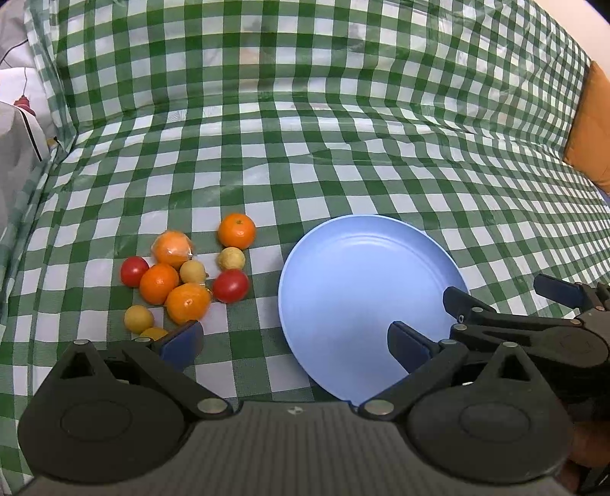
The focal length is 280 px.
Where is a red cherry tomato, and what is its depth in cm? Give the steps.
Position in the image: (231, 285)
Endpoints: (220, 301), (242, 272)
Span in pixels = √((242 − 220)² + (301 − 272)²) = 36 px
Actual span ≈ 2.9 cm
Depth = focal length × actual span ÷ span in pixels = 280 × 2.9 ÷ 36 = 22.6 cm
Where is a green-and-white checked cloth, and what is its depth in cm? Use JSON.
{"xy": [433, 116], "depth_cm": 45.0}
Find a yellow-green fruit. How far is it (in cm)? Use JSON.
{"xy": [138, 317], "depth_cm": 19.1}
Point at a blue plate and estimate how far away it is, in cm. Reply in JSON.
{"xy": [357, 274], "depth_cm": 25.3}
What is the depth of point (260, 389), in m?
0.191
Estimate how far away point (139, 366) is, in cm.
7.1
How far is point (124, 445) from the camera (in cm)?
3.9
